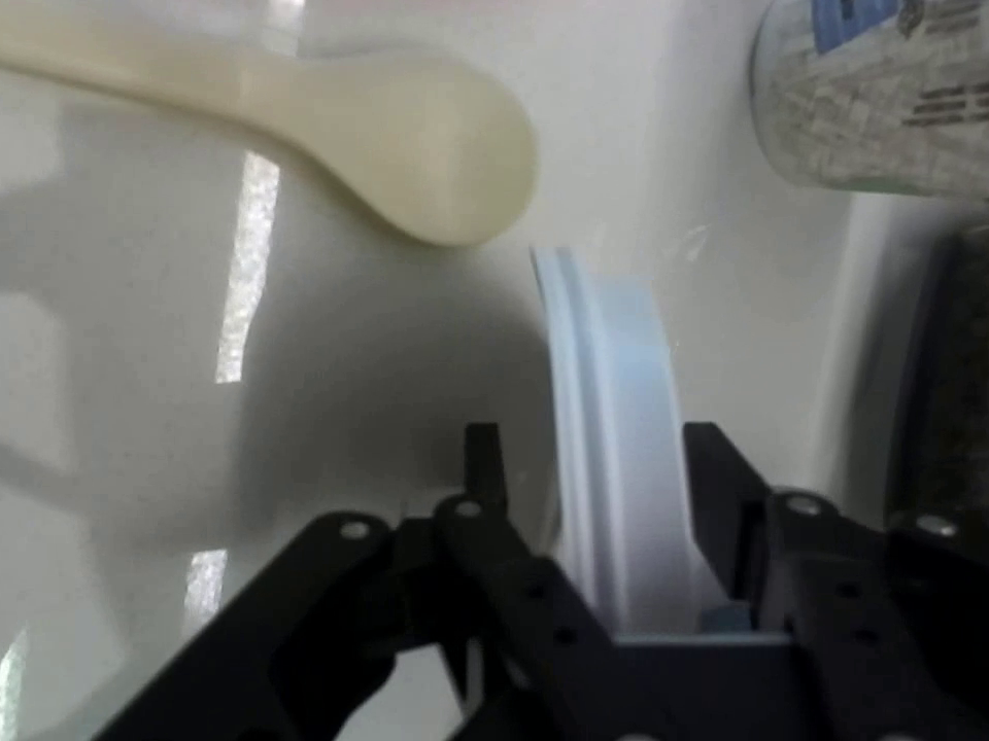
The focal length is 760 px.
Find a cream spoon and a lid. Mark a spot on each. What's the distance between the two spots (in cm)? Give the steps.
Cream spoon: at (440, 145), depth ≈ 14.8 cm
Lid: at (623, 432), depth ≈ 14.5 cm
Gap across the image ≈ 6.6 cm
Depth gap = 14.8 - 14.5 = 0.3 cm
Total distance = sqrt(gap across the image^2 + depth gap^2) = sqrt(6.6^2 + 0.3^2) = 6.6 cm
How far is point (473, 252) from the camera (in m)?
0.167
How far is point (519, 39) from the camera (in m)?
0.164
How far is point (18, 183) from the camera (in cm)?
11.7
